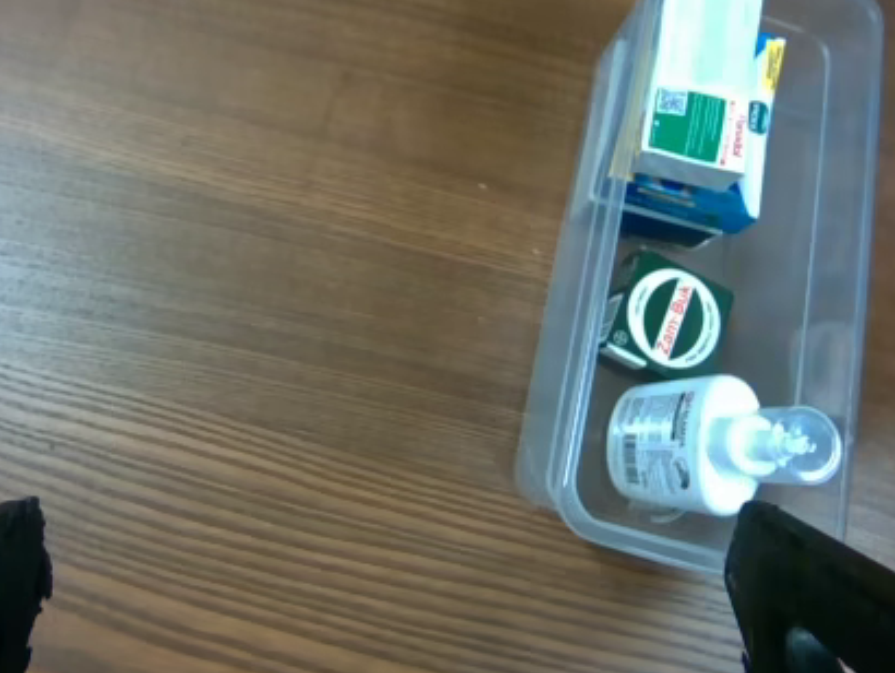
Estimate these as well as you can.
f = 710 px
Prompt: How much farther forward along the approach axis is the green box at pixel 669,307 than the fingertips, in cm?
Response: 28.1 cm.

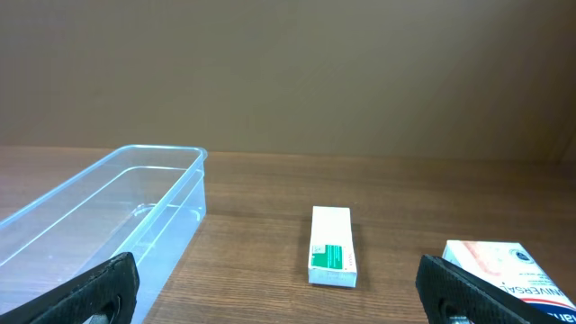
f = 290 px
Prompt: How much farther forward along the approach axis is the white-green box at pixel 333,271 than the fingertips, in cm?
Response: 16.0 cm.

